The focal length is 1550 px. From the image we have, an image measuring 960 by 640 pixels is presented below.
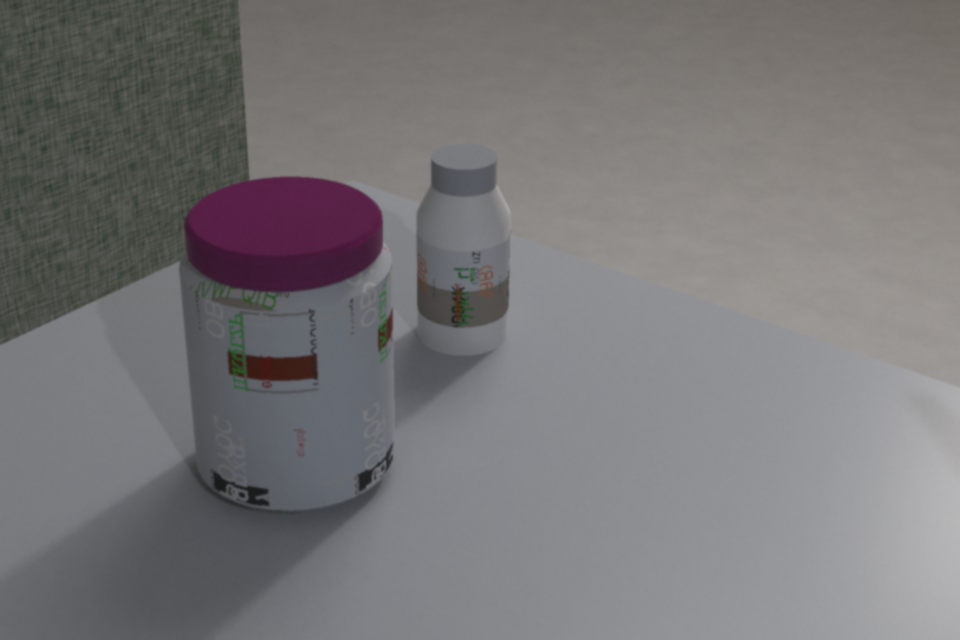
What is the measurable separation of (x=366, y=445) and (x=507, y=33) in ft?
9.84

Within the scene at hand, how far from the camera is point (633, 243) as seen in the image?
2578 millimetres

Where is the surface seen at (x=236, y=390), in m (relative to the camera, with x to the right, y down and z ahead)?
(-0.091, 0.026, 0.582)

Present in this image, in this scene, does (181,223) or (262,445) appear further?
(181,223)

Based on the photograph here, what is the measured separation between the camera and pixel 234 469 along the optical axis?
60.1 centimetres

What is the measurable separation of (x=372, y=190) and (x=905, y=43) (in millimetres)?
2856

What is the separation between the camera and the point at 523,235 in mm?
2599

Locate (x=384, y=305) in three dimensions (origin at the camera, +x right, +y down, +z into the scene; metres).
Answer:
(-0.036, -0.006, 0.592)

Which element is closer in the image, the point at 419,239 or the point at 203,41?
the point at 419,239

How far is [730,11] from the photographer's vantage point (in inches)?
145.15

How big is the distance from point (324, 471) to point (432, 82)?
8.844 ft

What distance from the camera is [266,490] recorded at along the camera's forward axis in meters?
0.60

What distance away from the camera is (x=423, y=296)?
720mm

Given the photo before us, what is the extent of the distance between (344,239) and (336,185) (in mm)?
49

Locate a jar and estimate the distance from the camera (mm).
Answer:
(289, 342), 569 mm

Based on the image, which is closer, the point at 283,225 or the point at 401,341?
the point at 283,225

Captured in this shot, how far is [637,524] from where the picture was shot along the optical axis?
61.0cm

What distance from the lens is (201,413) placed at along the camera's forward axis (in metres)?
0.60
